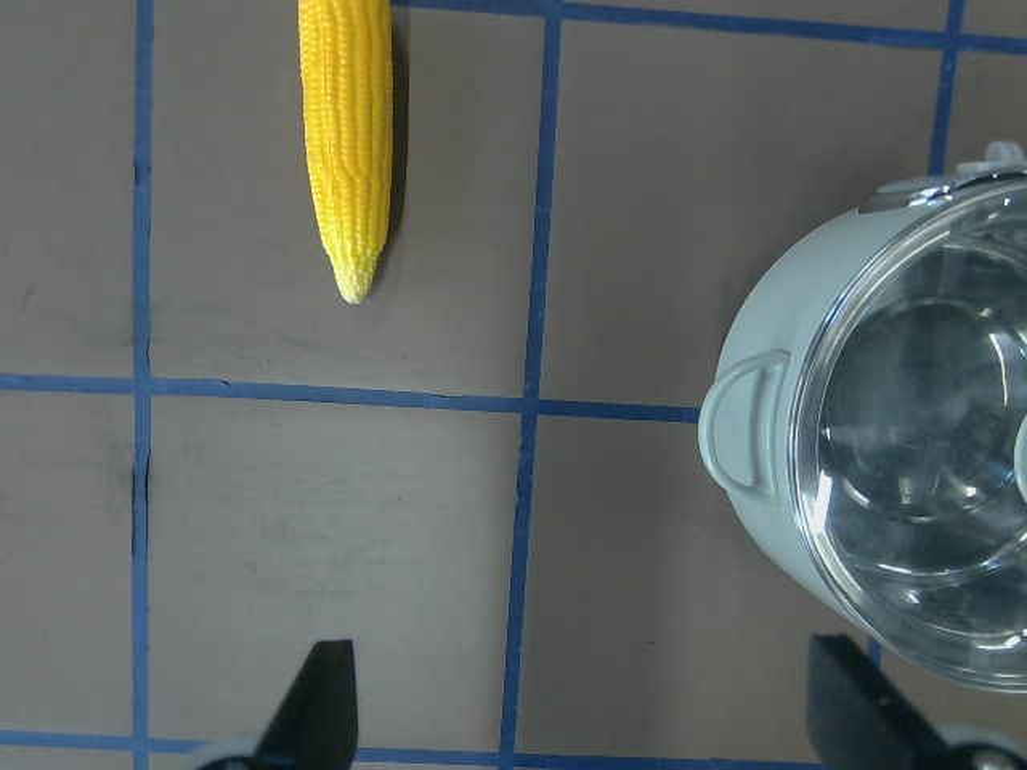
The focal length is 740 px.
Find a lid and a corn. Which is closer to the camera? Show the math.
Lid: pixel (907, 469), depth ≈ 44.0 cm
Corn: pixel (344, 32), depth ≈ 39.4 cm
Comparison: 39.4 < 44.0
Closer: corn
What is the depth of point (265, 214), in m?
0.446
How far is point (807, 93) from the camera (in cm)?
44.7
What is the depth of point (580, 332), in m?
0.460
